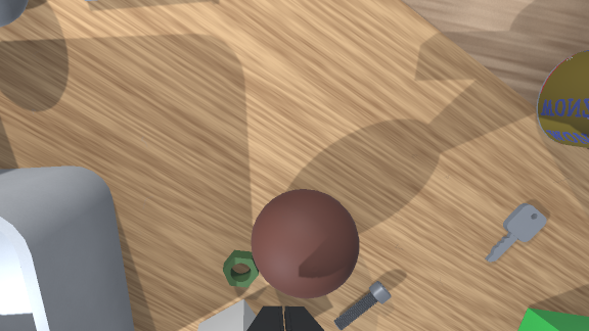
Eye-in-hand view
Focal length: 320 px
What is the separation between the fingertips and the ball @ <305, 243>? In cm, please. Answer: 3.0
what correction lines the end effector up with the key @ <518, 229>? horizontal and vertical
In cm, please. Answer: right: 15.3 / up: 0.5
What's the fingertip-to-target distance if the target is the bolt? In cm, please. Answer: 9.4
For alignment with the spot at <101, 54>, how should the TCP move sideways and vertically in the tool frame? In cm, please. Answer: left: 9.5 / up: 10.8
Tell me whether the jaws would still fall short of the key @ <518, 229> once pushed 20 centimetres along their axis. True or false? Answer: False
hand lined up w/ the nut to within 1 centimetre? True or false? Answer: False
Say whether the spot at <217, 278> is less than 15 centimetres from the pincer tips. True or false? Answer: True
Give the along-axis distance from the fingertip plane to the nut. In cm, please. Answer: 6.2
